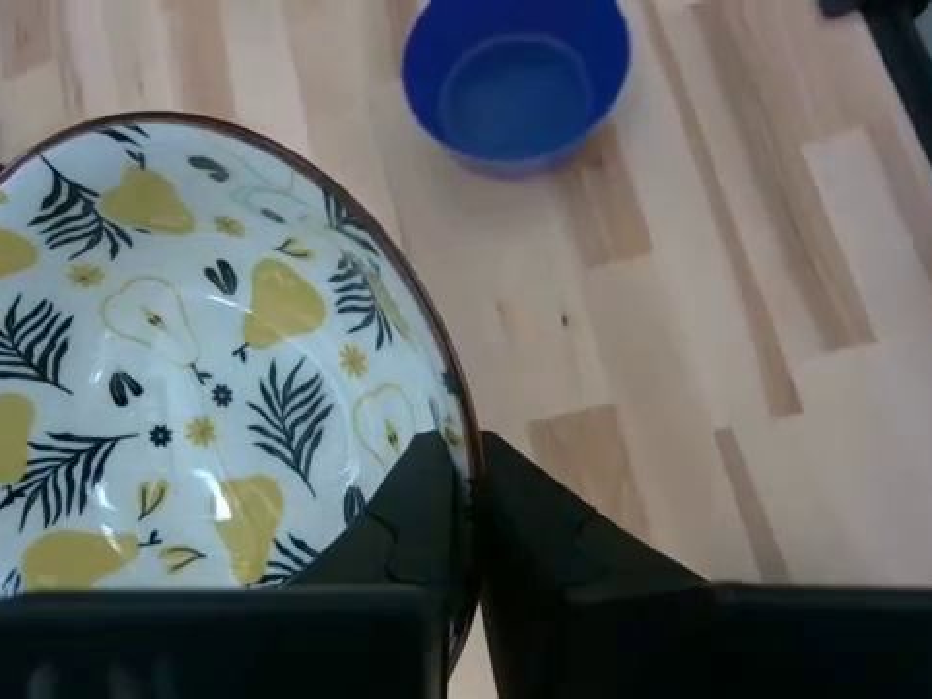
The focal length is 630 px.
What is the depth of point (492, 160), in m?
0.346
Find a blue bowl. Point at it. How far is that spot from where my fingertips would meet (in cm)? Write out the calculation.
Where the fingertips would meet: pixel (462, 466), depth ~ 11.0 cm
Blue bowl: pixel (513, 61), depth ~ 38.9 cm
Forward = object depth - fingertip depth = 38.9 - 11.0 = 27.9 cm
Right of the fingertips ~ 5.8 cm
Down from the fingertips ~ -20.2 cm
Total distance = sqrt(forward**2 + right**2 + down**2) = sqrt(27.9**2 + 5.8**2 + (-20.2)**2) = 34.9 cm
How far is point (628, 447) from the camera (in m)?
0.334
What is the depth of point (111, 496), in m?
0.152
